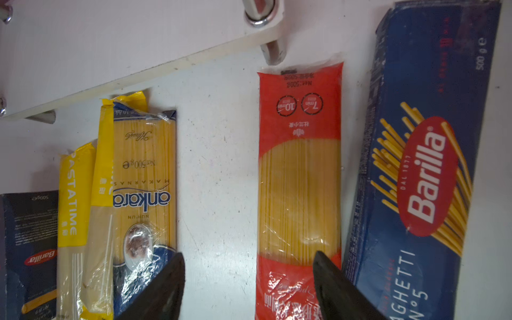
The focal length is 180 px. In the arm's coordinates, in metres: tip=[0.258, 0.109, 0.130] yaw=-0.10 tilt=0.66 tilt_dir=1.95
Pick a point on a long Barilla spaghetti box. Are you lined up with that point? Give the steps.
Long Barilla spaghetti box: pixel (436, 38)
Spot straight below the gripper: (275, 222)
Error right in the picture ≈ 0.132 m
Error up in the picture ≈ 0.141 m
Picture right, in the arm's axes = (cos(yaw), sin(yaw)) = (cos(-0.10), sin(-0.10)) = (0.995, -0.100)
Picture up, in the arm's axes = (-sin(yaw), cos(yaw)) = (0.100, 0.995)
Move = error right * picture right + error up * picture up = 0.132 * (0.995, -0.100) + 0.141 * (0.100, 0.995) = (0.145, 0.127) m
New position = tip + move = (0.258, 0.109) + (0.145, 0.127) = (0.403, 0.236) m
Length of the move = sqrt(0.145^2 + 0.127^2) = 0.193 m
Lined up (within 0.02 m)? 0.193 >= 0.02, so no
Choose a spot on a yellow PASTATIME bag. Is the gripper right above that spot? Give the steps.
Yellow PASTATIME bag: pixel (77, 163)
Spot straight below the gripper: (275, 222)
Error right in the picture ≈ -0.318 m
Error up in the picture ≈ 0.068 m
Picture right, in the arm's axes = (cos(yaw), sin(yaw)) = (cos(-0.10), sin(-0.10)) = (0.995, -0.100)
Picture up, in the arm's axes = (-sin(yaw), cos(yaw)) = (0.100, 0.995)
Move = error right * picture right + error up * picture up = -0.318 * (0.995, -0.100) + 0.068 * (0.100, 0.995) = (-0.310, 0.099) m
New position = tip + move = (0.258, 0.109) + (-0.310, 0.099) = (-0.052, 0.208) m
Length of the move = sqrt((-0.310)^2 + 0.099^2) = 0.325 m
Lined up (within 0.02 m)? 0.325 >= 0.02, so no
